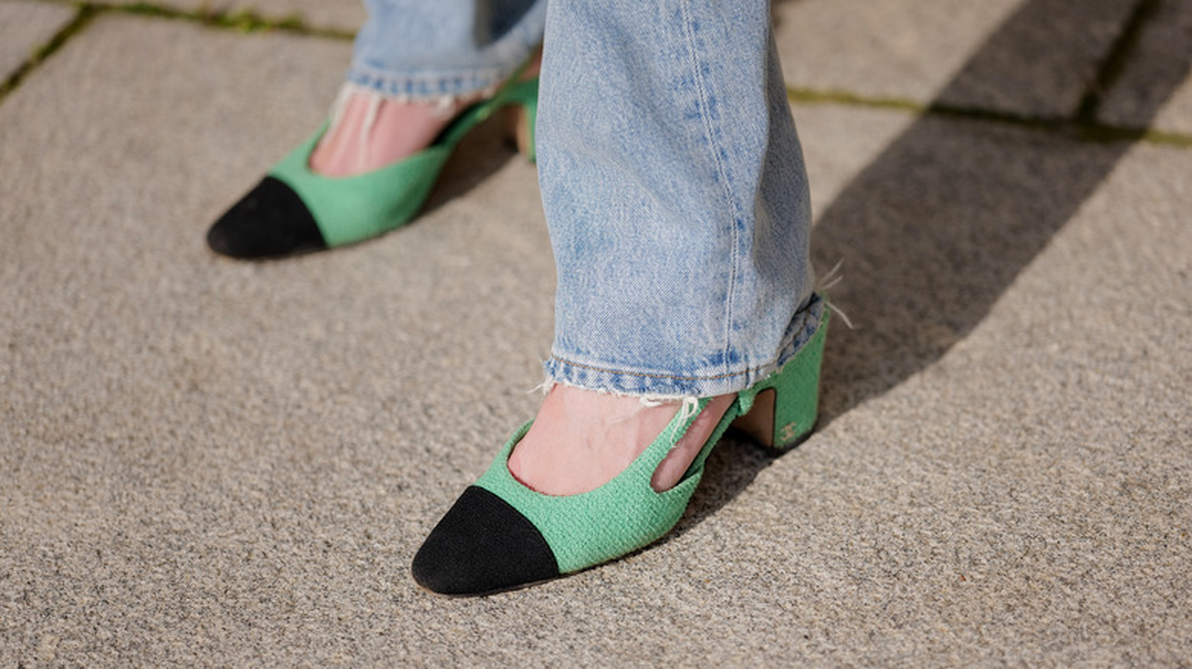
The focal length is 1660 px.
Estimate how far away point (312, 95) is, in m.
1.235
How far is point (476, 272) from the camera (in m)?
1.048
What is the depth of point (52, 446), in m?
0.920
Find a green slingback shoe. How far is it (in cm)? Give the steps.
Location: (610, 510)
Edge pixels: (421, 584), (818, 391)
Span in pixels = √((818 - 421)² + (584 - 391)²) = 441 px
Real span ≈ 22.0 cm
Depth = focal length × real span / span in pixels = 1660 × 22.0 / 441 = 82.8 cm
